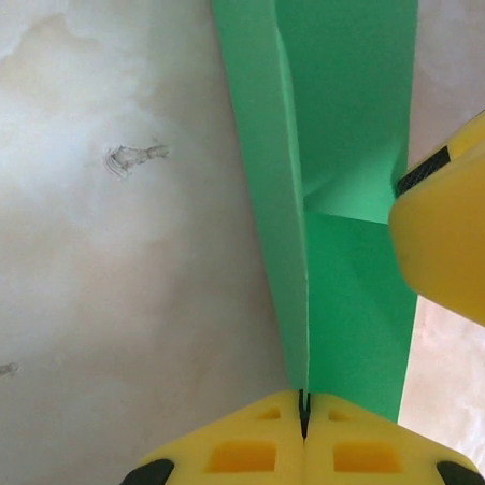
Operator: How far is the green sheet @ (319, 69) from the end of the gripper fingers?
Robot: 0.089 m
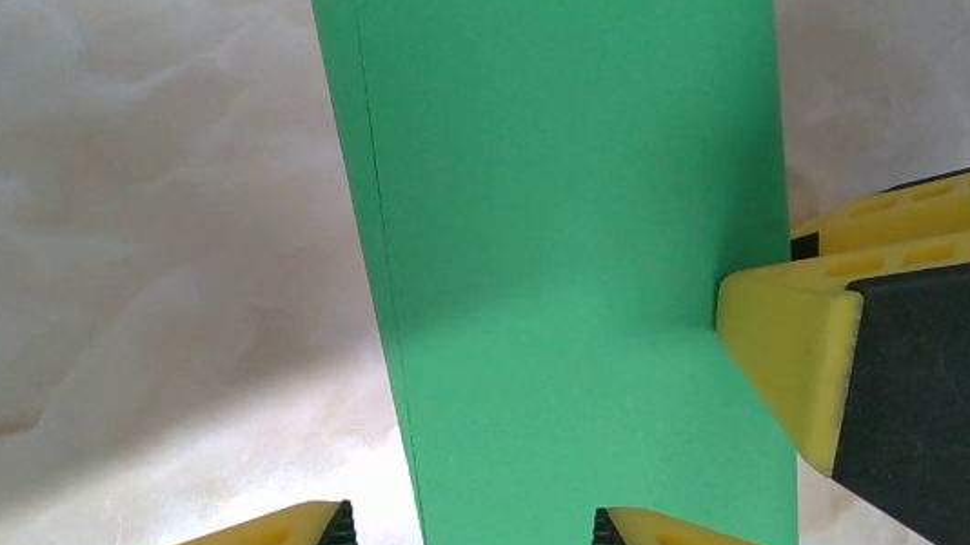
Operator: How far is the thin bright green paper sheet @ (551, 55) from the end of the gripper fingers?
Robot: 0.090 m
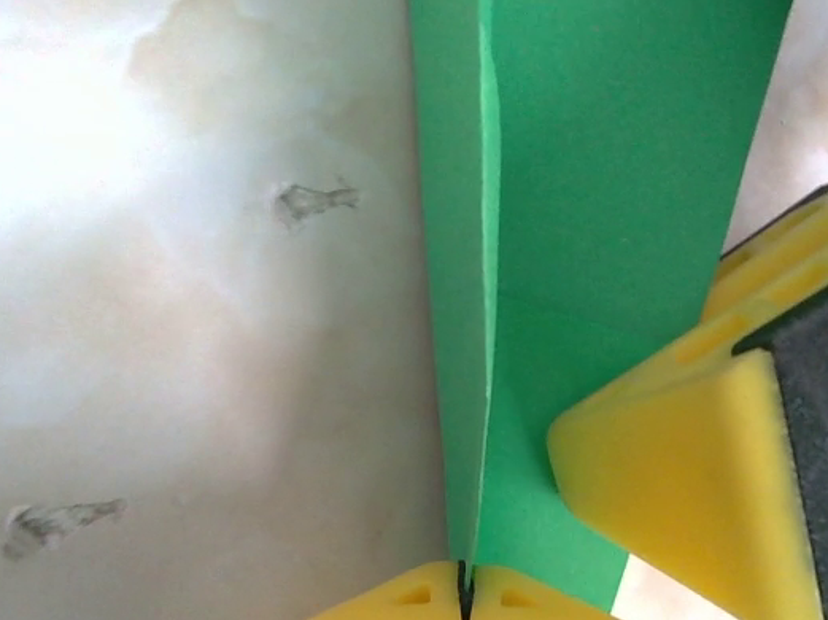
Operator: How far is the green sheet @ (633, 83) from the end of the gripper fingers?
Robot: 0.087 m
